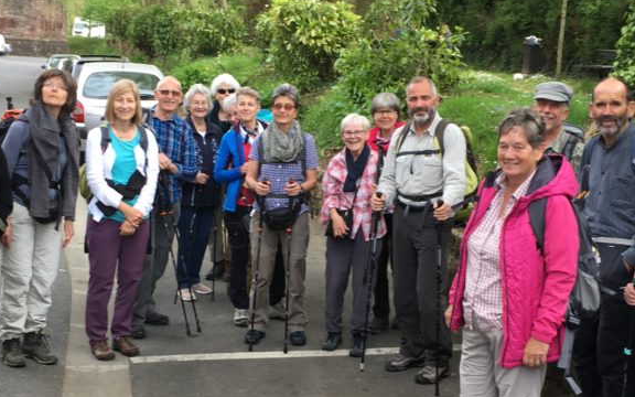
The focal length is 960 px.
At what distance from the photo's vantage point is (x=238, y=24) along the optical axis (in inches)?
1090

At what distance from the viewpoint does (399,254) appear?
6998 mm

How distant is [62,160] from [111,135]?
407 millimetres

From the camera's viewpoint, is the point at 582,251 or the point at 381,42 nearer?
the point at 582,251

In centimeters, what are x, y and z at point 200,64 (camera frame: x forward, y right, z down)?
(2316, -281, -319)

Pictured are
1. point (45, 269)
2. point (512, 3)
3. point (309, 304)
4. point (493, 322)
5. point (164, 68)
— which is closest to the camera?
point (493, 322)

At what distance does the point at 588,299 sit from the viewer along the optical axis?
472cm

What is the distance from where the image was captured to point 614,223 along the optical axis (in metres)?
5.48

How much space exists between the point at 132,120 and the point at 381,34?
7420 mm

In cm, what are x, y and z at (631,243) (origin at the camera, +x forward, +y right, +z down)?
(536, 175, 25)

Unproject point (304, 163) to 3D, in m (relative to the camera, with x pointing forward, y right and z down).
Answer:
(7.79, -0.10, -0.28)

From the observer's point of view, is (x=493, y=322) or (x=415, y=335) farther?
(x=415, y=335)

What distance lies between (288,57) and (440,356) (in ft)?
34.7

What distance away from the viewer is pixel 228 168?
330 inches

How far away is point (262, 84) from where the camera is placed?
18604 mm

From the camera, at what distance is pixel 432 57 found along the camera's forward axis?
42.8 feet

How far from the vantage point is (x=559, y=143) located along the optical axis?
630cm

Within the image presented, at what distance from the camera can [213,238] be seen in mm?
9388

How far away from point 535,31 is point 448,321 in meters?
16.9

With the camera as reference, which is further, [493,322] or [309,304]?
[309,304]

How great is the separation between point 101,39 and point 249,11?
39.2 meters

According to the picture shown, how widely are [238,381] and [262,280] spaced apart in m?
1.24

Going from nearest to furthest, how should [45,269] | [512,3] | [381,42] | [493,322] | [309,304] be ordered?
[493,322], [45,269], [309,304], [381,42], [512,3]
